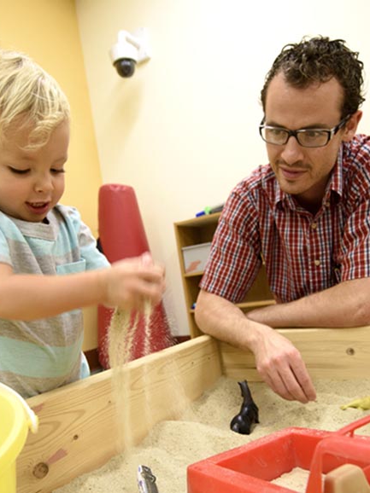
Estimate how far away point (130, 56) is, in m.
2.848
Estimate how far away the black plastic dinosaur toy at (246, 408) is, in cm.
77.5
